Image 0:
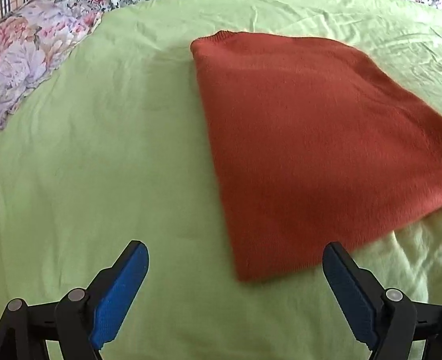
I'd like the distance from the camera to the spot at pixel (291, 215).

Looking through the camera, the spot at pixel (291, 215) is about 162 millimetres away.

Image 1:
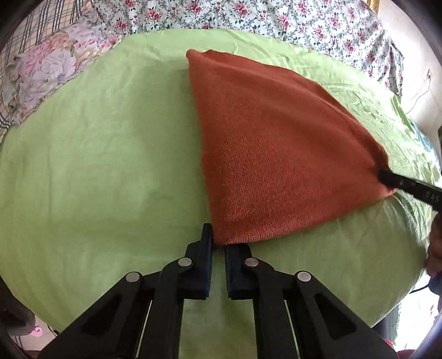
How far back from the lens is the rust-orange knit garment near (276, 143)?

From where the picture was taken, the rust-orange knit garment near (276, 143) is about 141 millimetres away.

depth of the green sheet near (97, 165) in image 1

Looking through the camera, the green sheet near (97, 165) in image 1 is about 149 millimetres away.

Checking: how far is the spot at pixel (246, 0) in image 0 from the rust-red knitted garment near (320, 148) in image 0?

The direct distance between the spot at pixel (246, 0) in image 0 and the rust-red knitted garment near (320, 148) in image 0 works out to 453 millimetres.

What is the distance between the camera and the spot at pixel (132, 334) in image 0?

From the lens, the spot at pixel (132, 334) in image 0 is about 147 millimetres away.

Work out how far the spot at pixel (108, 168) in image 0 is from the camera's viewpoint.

The estimated depth of the spot at pixel (108, 168) in image 0 from the camera is 246 millimetres.

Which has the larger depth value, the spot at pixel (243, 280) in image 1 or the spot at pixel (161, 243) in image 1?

Out of the spot at pixel (243, 280) in image 1 and the spot at pixel (161, 243) in image 1, the one further from the camera is the spot at pixel (161, 243) in image 1.

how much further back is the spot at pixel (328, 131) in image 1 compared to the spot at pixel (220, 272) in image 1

From the camera, the spot at pixel (328, 131) in image 1 is more distant than the spot at pixel (220, 272) in image 1 by 45 millimetres.

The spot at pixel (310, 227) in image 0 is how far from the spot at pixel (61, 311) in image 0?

The distance of the spot at pixel (61, 311) in image 0 from the spot at pixel (310, 227) in image 0 is about 149 millimetres.

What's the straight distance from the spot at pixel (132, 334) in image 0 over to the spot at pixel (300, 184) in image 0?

The spot at pixel (132, 334) in image 0 and the spot at pixel (300, 184) in image 0 sit about 166 millimetres from each other.

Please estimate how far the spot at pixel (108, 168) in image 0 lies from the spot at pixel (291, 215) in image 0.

From the spot at pixel (108, 168) in image 0 to the spot at pixel (291, 215) in image 0 it is 192 millimetres.

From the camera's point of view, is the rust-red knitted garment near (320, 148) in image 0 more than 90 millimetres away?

Yes.

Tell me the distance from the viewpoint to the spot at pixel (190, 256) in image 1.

Along the camera's viewing axis, the spot at pixel (190, 256) in image 1 is 87 millimetres out.

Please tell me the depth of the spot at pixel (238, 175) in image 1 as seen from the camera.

The distance from the camera to the spot at pixel (238, 175) in image 1 is 127 millimetres.

